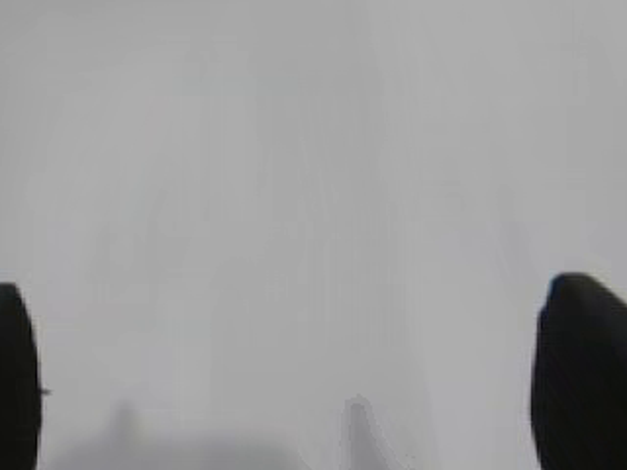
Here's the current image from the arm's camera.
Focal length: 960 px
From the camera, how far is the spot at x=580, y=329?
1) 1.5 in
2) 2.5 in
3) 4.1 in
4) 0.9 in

3

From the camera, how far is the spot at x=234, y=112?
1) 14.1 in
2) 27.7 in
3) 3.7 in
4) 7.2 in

1

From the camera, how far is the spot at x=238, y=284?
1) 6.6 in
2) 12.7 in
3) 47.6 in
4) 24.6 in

2

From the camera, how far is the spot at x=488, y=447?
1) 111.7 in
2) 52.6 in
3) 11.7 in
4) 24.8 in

3

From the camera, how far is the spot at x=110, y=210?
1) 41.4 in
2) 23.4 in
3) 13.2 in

3

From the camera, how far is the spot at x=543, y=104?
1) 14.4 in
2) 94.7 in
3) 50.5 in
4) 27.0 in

1

